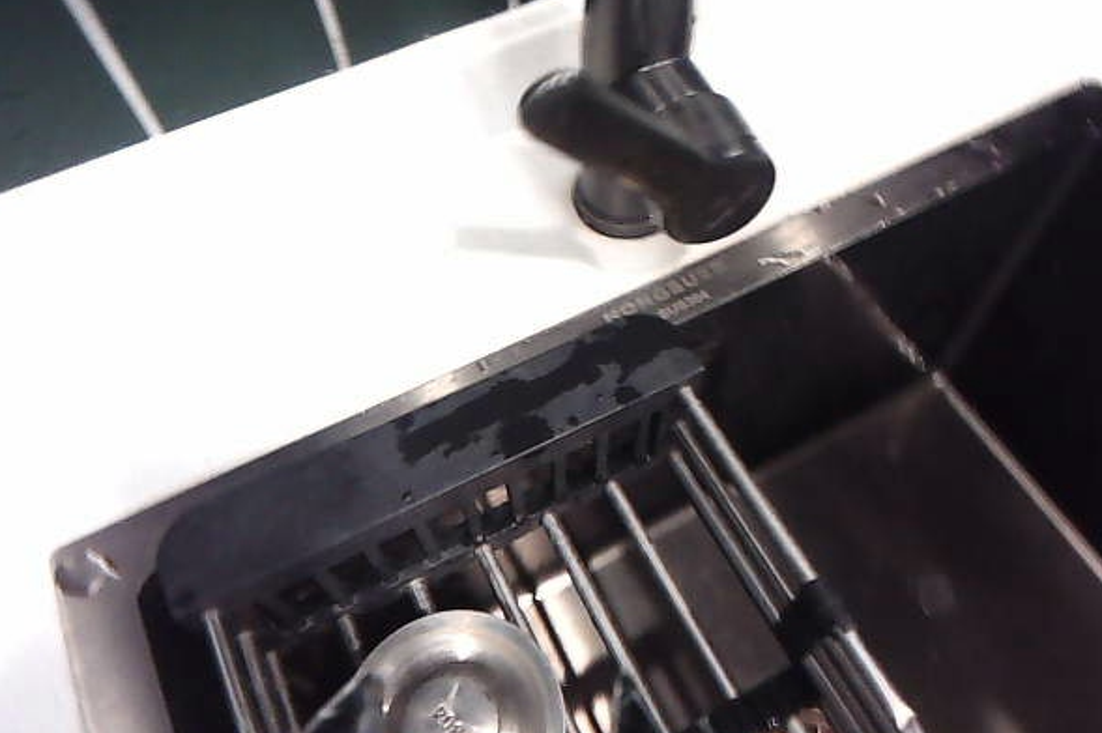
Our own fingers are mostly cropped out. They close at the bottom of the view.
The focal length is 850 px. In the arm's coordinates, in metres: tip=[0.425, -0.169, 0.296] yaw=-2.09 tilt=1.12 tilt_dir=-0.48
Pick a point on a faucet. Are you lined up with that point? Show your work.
Faucet: at (648, 124)
Where the gripper would land if lowered straight down: below the image
Offset right in the image ≈ 0.022 m
Offset up in the image ≈ 0.176 m
Image right, in the arm's axes = (cos(yaw), sin(yaw)) = (cos(-2.09), sin(-2.09)) = (-0.496, -0.868)
Image up, in the arm's axes = (-sin(yaw), cos(yaw)) = (0.868, -0.496)
Move = offset right · image right + offset up · image up = 0.022 · (-0.496, -0.868) + 0.176 · (0.868, -0.496) = (0.142, -0.106) m
New position = tip + move = (0.425, -0.169) + (0.142, -0.106) = (0.567, -0.275) m
Distance to move = √(0.142² + (-0.106)²) = 0.177 m
Lined up (within 0.02 m)? 0.177 ≥ 0.02, so no
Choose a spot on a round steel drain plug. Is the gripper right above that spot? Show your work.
Round steel drain plug: at (455, 722)
Where the gripper would land if lowered straight down: below the image
Offset right in the image ≈ -0.053 m
Offset up in the image ≈ 0.051 m
Image right, in the arm's axes = (cos(yaw), sin(yaw)) = (cos(-2.09), sin(-2.09)) = (-0.496, -0.868)
Image up, in the arm's axes = (-sin(yaw), cos(yaw)) = (0.868, -0.496)
Move = offset right · image right + offset up · image up = -0.053 · (-0.496, -0.868) + 0.051 · (0.868, -0.496) = (0.071, 0.021) m
New position = tip + move = (0.425, -0.169) + (0.071, 0.021) = (0.496, -0.148) m
Distance to move = √(0.071² + 0.021²) = 0.074 m
Lined up (within 0.02 m)? 0.074 ≥ 0.02, so no
